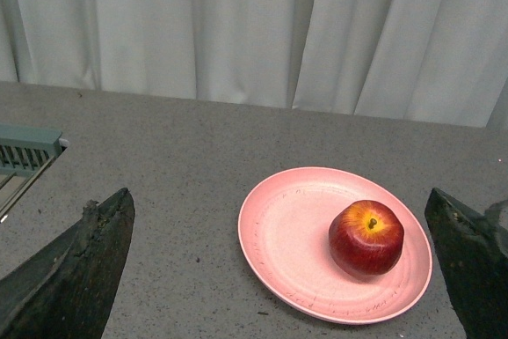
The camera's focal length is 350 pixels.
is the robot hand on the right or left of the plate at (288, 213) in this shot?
Left
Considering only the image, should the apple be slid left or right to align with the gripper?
Left
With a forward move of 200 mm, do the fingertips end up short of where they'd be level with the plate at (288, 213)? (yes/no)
Yes
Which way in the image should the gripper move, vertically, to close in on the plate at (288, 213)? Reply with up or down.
Down
